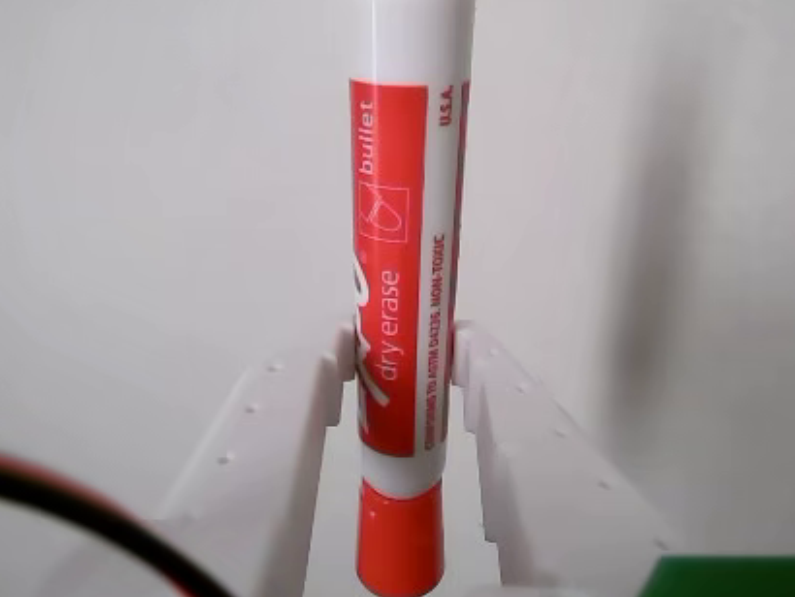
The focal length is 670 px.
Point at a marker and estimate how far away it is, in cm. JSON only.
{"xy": [410, 12], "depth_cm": 11.0}
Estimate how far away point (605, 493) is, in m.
0.087
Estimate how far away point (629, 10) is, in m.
0.200
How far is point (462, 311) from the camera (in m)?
0.253
